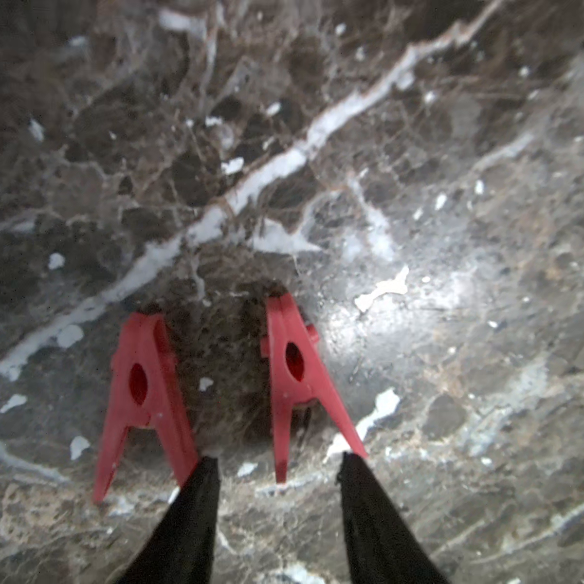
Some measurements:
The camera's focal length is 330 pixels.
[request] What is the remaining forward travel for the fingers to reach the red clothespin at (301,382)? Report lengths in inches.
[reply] 0.3 inches or so.
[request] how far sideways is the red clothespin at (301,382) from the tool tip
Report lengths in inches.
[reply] Best guess: 0.3 inches to the right.
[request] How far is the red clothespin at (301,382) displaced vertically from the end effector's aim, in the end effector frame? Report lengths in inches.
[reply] A correction of 0.9 inches up.
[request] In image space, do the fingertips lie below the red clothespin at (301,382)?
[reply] Yes.
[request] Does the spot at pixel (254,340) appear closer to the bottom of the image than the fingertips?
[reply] No.
